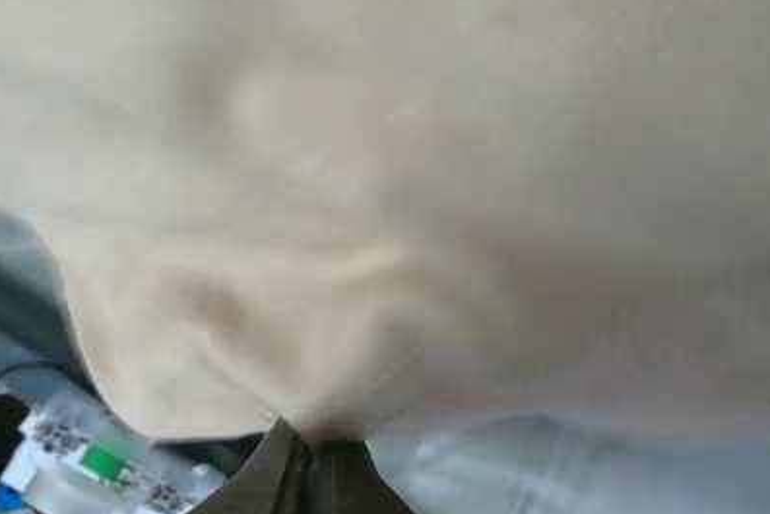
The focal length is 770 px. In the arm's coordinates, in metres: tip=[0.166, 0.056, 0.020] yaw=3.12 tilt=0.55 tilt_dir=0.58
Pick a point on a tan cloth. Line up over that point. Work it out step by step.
Tan cloth: at (377, 148)
Spot straight below the gripper: (350, 365)
Offset right in the image ≈ 0.003 m
Offset up in the image ≈ 0.069 m
Image right, in the arm's axes = (cos(yaw), sin(yaw)) = (cos(3.12), sin(3.12)) = (-1.000, 0.022)
Image up, in the arm's axes = (-sin(yaw), cos(yaw)) = (-0.022, -1.000)
Move = offset right × image right + offset up × image up = 0.003 × (-1.000, 0.022) + 0.069 × (-0.022, -1.000) = (-0.005, -0.069) m
Goal = tip + move = (0.166, 0.056) + (-0.005, -0.069) = (0.161, -0.013) m
Distance to move = √((-0.005)² + (-0.069)²) = 0.069 m
Lined up before moving (within 0.02 m)? 0.069 ≥ 0.02, so no
